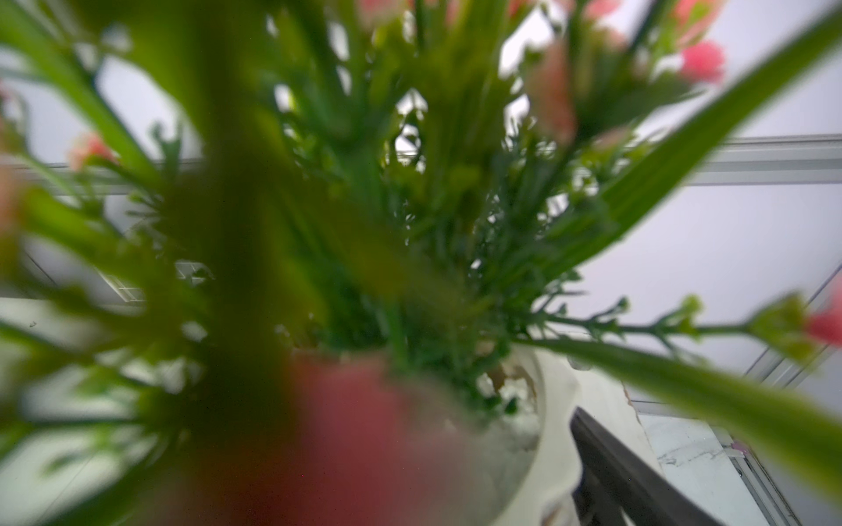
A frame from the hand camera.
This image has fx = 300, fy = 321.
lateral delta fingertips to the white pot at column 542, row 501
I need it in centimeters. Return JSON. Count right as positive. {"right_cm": 2.9}
